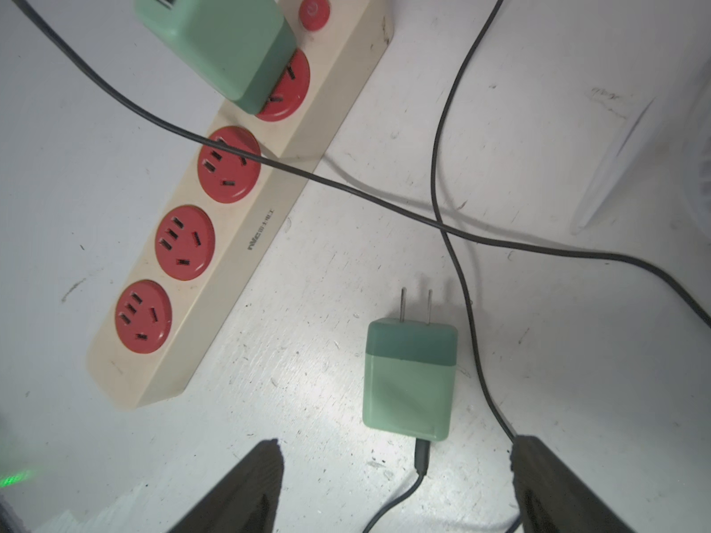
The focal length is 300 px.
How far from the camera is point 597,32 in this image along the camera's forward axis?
5.48 inches

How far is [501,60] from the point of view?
151mm

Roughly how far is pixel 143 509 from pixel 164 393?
0.265ft

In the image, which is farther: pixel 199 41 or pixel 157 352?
pixel 157 352

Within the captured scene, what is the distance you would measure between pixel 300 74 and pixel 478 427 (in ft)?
0.598

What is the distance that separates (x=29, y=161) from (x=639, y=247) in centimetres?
40.2

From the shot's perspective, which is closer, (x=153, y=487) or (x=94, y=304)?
(x=153, y=487)

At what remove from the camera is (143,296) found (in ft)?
0.539

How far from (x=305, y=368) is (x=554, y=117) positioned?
17.8cm

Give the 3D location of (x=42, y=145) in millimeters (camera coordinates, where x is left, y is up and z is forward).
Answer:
(234, 85, 245)

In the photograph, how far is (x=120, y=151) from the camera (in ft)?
0.729

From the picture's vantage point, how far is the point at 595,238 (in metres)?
0.133

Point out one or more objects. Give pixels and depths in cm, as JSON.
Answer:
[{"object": "green adapter", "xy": [224, 50], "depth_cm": 12.2}, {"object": "cream power strip", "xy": [253, 249], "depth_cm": 17.2}]

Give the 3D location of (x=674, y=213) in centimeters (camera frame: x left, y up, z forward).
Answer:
(-14.4, 2.3, 12.4)

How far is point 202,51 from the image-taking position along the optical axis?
0.117m

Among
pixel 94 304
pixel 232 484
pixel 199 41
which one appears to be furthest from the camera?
pixel 94 304

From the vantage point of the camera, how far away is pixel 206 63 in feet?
0.394

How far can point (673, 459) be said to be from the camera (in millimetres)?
118
